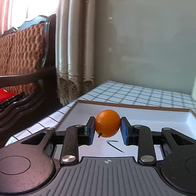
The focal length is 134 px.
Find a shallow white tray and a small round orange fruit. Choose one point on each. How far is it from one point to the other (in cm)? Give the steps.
Shallow white tray: at (154, 116), depth ≈ 35.0 cm
Small round orange fruit: at (107, 123), depth ≈ 13.2 cm
Difference in the image plane ≈ 13.7 cm
Depth difference = 35.0 − 13.2 = 21.8 cm
Straight-line distance = √(difference in the image plane² + depth difference²) = √(13.7² + 21.8²) = 25.7 cm
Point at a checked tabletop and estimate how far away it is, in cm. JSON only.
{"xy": [126, 92], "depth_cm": 56.8}
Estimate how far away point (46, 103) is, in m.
0.730
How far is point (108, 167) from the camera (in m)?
0.055
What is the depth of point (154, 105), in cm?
46.1
